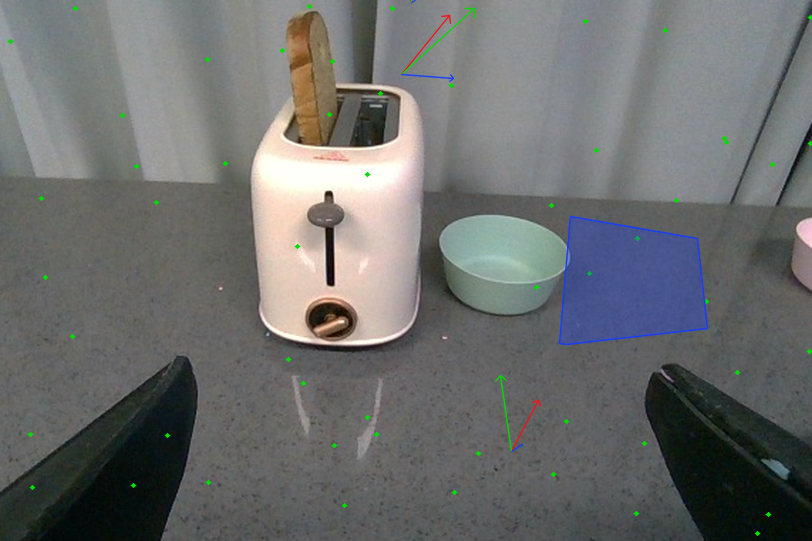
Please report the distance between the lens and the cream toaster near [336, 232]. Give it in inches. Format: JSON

{"value_in": 15.3}

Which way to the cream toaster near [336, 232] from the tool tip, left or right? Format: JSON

{"value": "left"}

